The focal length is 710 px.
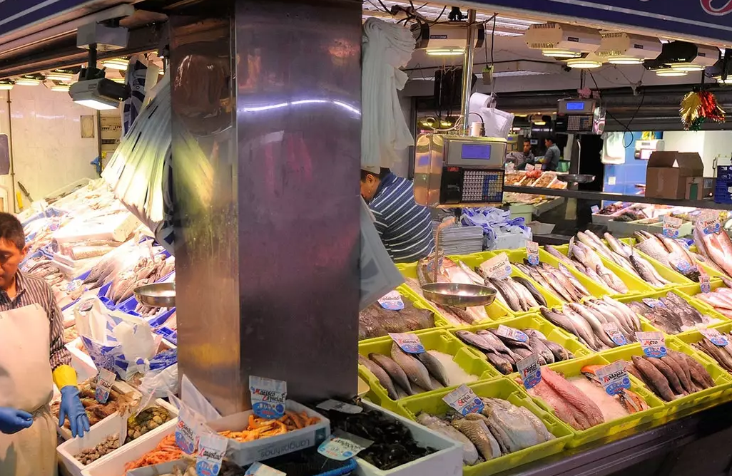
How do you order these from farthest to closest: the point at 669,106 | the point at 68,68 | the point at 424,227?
the point at 669,106
the point at 68,68
the point at 424,227

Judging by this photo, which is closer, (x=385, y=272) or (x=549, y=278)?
(x=385, y=272)

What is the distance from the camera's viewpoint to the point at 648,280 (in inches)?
235

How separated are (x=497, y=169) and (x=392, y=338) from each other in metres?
1.11

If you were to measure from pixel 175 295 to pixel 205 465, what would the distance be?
1171 mm

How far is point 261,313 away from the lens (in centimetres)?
293

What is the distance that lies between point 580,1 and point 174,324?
2.95 m

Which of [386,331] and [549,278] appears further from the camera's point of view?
[549,278]

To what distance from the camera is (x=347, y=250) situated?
319 cm

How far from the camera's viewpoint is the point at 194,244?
10.0 ft

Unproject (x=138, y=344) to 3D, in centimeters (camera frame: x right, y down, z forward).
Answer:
(-129, 60, 391)

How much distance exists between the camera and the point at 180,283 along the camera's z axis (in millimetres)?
3229

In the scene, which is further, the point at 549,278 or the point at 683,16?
the point at 549,278

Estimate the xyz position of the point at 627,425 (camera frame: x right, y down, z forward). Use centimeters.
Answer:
(138, 100, 389)

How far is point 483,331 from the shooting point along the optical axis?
4.58m

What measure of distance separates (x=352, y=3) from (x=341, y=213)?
0.87 m

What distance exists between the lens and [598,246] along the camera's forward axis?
6.27 metres

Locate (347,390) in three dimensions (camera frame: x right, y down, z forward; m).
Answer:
(-0.09, 0.72, 3.32)

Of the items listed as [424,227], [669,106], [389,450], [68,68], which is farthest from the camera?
[669,106]

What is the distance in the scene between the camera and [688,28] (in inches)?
170

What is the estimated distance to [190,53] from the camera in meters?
2.95

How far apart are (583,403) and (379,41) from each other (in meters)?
2.19

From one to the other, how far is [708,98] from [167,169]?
576 centimetres
